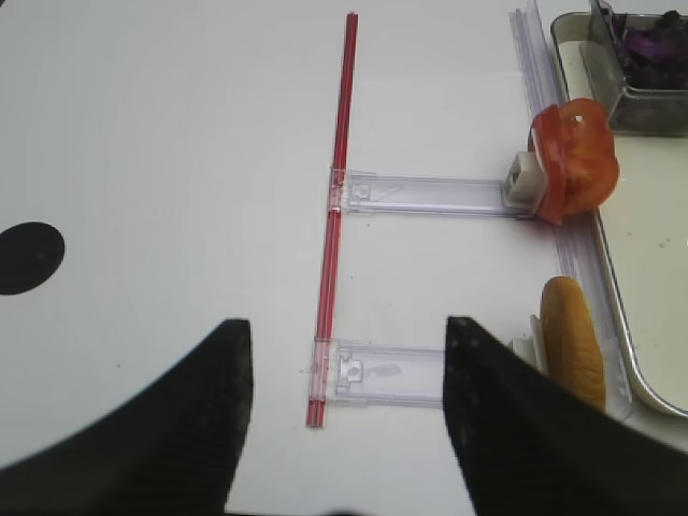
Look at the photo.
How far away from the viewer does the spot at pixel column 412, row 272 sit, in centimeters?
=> The depth is 37.1 centimeters.
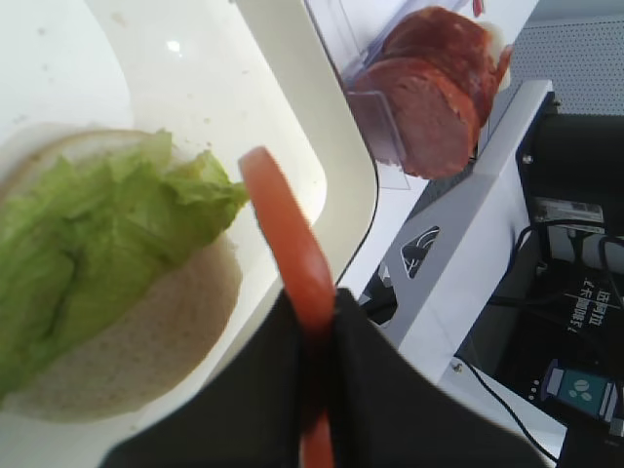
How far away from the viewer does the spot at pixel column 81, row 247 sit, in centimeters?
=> The depth is 12.1 centimeters.
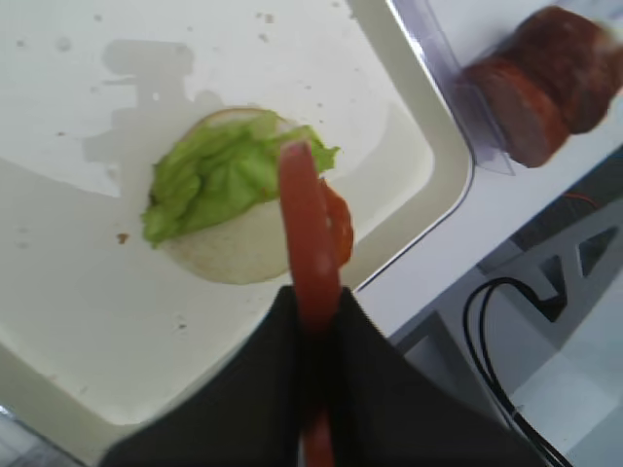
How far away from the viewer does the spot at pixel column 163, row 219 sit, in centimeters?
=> The depth is 21.4 centimeters.
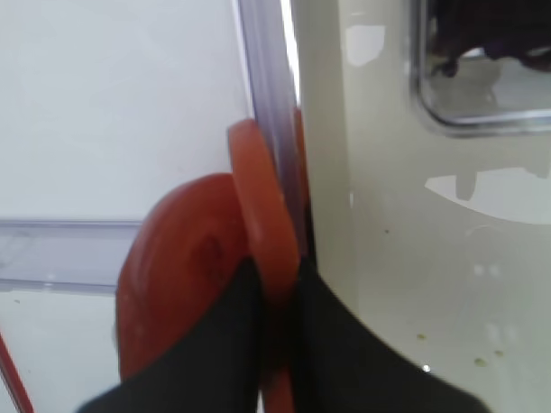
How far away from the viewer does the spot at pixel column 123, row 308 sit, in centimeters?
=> The depth is 11.4 centimeters.
